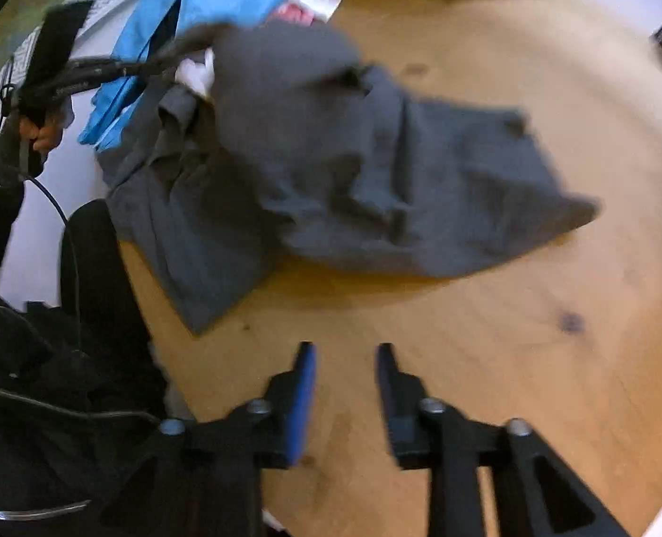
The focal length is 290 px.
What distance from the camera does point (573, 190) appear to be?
17.7cm

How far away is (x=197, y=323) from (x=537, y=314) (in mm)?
225

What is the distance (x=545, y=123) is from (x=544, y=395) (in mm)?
261

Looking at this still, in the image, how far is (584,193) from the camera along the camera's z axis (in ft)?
0.570

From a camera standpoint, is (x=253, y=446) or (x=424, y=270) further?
(x=424, y=270)

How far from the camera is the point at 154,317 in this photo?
0.206 m

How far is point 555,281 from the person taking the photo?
15.4 centimetres

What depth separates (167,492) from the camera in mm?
41

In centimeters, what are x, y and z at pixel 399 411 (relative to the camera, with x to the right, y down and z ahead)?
(2.0, 4.3, 7.8)

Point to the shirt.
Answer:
(344,163)

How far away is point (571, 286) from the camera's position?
150 mm

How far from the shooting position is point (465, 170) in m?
0.179

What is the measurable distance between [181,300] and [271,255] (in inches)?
3.05

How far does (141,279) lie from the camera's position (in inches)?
8.90

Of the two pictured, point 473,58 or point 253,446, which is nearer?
point 253,446

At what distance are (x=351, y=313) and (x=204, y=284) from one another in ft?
0.345

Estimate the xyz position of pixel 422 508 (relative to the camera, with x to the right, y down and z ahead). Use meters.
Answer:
(0.051, 0.138, 0.118)

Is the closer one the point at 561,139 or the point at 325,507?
the point at 325,507
